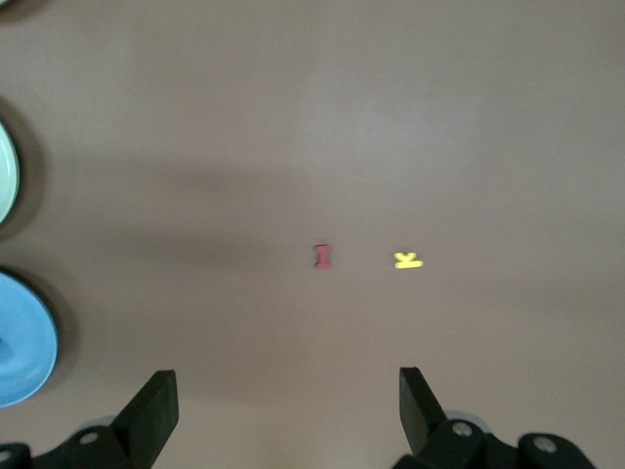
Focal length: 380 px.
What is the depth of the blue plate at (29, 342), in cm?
50.7
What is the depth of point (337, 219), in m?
0.482
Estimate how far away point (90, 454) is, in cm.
9.6
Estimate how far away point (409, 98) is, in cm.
45.2
